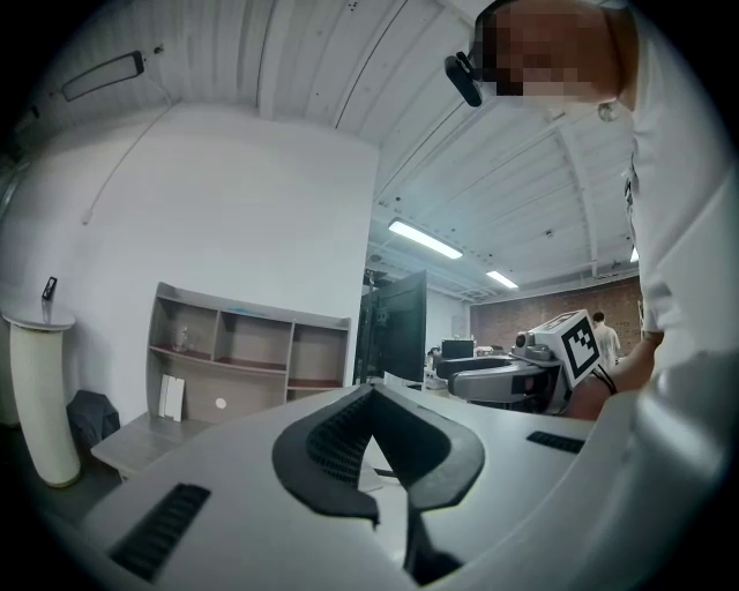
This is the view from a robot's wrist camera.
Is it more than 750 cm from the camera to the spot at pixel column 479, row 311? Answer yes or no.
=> No.
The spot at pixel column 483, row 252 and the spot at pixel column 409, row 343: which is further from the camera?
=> The spot at pixel column 483, row 252.
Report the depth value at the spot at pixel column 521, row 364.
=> 16 cm.
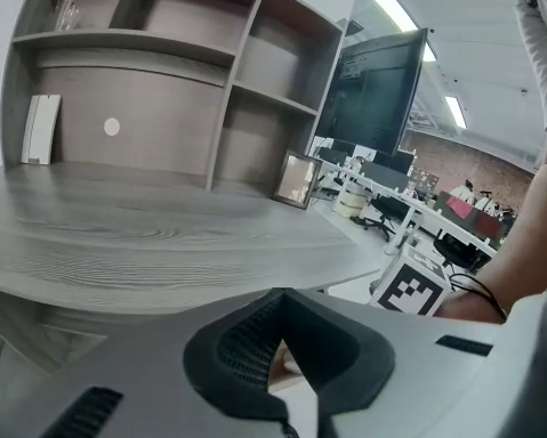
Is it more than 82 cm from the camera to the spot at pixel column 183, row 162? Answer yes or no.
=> No.
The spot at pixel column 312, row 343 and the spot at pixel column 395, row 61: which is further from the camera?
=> The spot at pixel column 395, row 61.
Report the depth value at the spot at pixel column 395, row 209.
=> 218 cm.
